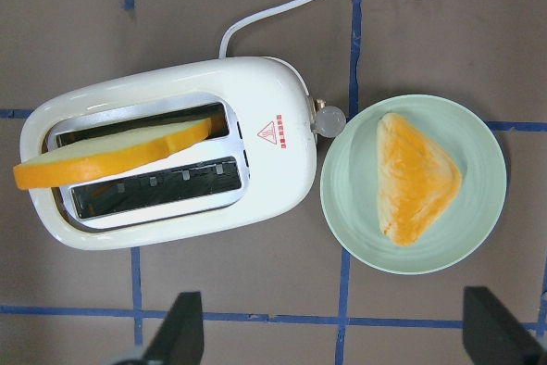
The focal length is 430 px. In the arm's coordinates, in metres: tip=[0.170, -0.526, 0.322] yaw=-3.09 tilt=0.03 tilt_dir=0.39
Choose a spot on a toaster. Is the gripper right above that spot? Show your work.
Toaster: at (245, 175)
Spot straight below the gripper: (316, 165)
Offset right in the image ≈ -0.056 m
Offset up in the image ≈ 0.018 m (measured parallel to the ground, though from here the point appears below the landing spot)
Image right, in the arm's axes = (cos(yaw), sin(yaw)) = (cos(-3.09), sin(-3.09)) = (-0.999, -0.052)
Image up, in the arm's axes = (-sin(yaw), cos(yaw)) = (0.052, -0.999)
Move = offset right * image right + offset up * image up = -0.056 * (-0.999, -0.052) + 0.018 * (0.052, -0.999) = (0.057, -0.015) m
New position = tip + move = (0.170, -0.526) + (0.057, -0.015) = (0.227, -0.541) m
Length of the move = sqrt(0.057^2 + (-0.015)^2) = 0.059 m
Lined up (within 0.02 m)? 0.059 >= 0.02, so no
